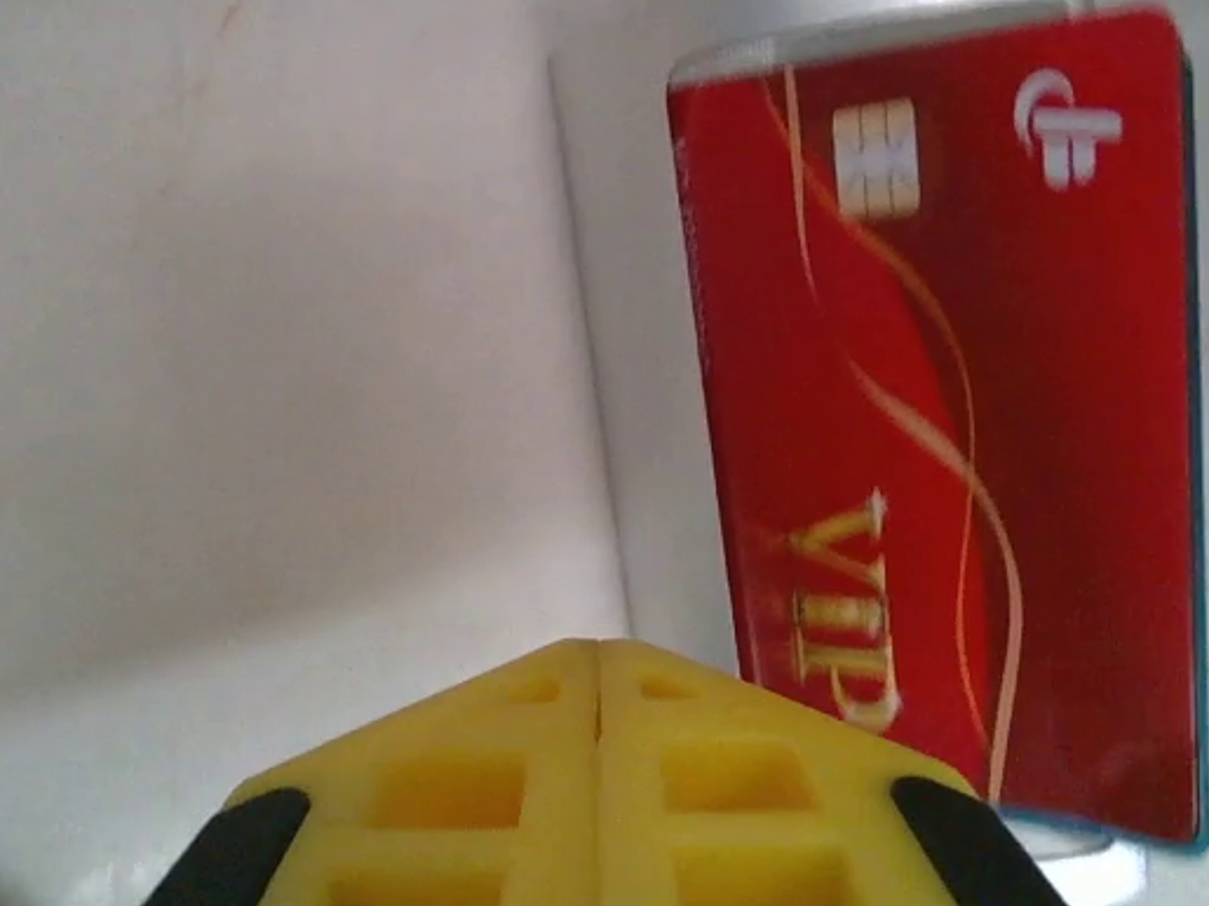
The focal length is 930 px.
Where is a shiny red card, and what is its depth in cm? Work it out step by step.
Pixel: (942, 233)
Edge pixels: (922, 47), (1019, 808)
Size in the image = √((1019 − 922)² + (808 − 47)²) = 767 px
Physical size ≈ 8.3 cm
Depth = focal length × physical size / size in the image = 930 × 8.3 / 767 = 10.1 cm
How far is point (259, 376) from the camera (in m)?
0.113
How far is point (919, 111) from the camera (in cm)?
9.3
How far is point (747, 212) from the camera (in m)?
0.104
